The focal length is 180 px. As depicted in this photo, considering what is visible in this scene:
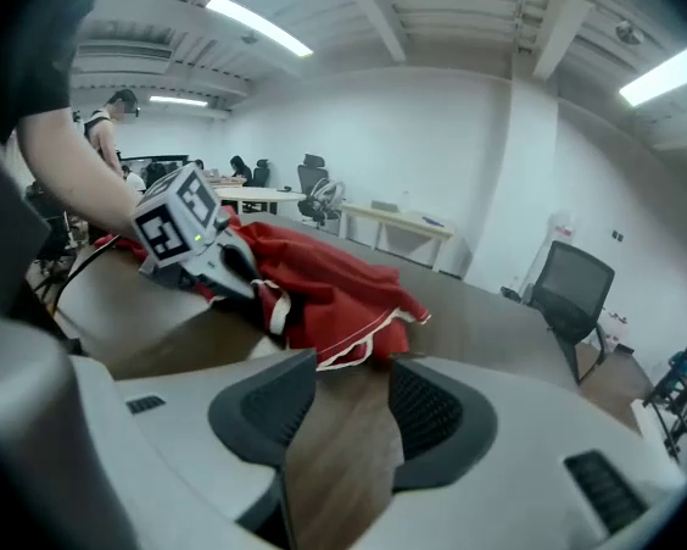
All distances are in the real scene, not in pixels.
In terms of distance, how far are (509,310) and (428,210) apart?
2028mm

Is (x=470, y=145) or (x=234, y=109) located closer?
(x=470, y=145)

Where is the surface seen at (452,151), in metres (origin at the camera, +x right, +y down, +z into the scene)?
(1.257, -1.406, 1.650)

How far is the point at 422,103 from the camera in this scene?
61.29 inches

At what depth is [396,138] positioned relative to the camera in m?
1.91

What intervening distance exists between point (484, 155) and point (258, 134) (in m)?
4.04

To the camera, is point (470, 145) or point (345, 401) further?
point (470, 145)

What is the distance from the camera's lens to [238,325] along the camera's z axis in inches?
10.06

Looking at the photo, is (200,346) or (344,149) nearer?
(200,346)

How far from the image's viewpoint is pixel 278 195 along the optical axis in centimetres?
154.8

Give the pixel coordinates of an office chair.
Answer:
[575, 289]

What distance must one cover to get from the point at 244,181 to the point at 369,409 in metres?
3.59

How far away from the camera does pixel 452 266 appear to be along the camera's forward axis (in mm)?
2161

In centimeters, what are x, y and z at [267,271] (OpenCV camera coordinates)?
(-11.8, -0.5, 27.6)

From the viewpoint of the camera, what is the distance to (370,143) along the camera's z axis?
2094mm

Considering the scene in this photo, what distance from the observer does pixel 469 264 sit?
6.657ft

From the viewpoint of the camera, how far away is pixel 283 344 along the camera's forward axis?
0.794 feet

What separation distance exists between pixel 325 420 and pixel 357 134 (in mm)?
2876
